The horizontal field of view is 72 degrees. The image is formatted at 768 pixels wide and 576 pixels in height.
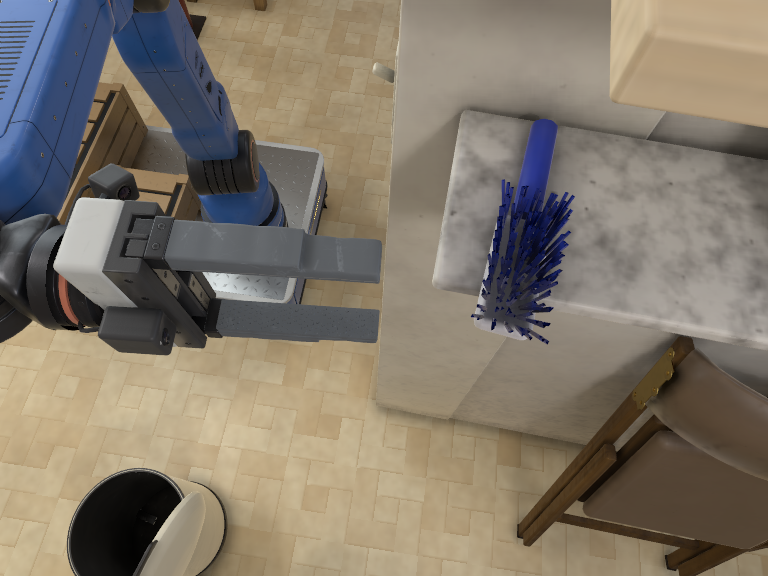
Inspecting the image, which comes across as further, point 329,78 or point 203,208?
point 329,78

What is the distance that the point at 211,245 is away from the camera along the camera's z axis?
0.971ft

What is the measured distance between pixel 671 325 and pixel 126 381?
157.9 centimetres

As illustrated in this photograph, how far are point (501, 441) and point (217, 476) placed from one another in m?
0.815

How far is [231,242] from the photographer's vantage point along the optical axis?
297 mm

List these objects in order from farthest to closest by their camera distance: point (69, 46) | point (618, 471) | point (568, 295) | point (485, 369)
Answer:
point (485, 369), point (618, 471), point (69, 46), point (568, 295)

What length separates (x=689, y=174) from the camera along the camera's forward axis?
17.15 inches

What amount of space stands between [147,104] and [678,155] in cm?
206.4

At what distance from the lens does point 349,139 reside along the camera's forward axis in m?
2.003

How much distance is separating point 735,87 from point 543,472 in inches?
61.97

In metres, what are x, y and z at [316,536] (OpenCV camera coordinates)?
(-0.182, 0.669, 1.434)

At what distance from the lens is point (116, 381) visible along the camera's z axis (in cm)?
159.5

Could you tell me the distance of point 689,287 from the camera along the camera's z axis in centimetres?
39.2

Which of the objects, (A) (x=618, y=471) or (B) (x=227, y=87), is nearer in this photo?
(A) (x=618, y=471)

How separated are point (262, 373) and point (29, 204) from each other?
4.178ft

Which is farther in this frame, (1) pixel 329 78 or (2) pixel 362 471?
(1) pixel 329 78

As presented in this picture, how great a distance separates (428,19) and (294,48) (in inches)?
79.06

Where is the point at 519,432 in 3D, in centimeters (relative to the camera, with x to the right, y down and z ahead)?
(39.8, 42.5, 156.5)

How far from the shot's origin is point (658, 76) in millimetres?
103

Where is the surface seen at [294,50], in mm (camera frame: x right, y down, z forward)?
(-368, -976, 2189)

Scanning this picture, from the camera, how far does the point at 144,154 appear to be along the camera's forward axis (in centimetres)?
161.7

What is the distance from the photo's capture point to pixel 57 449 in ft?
4.950

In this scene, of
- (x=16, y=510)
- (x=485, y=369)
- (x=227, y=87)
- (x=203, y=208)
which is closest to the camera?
(x=485, y=369)
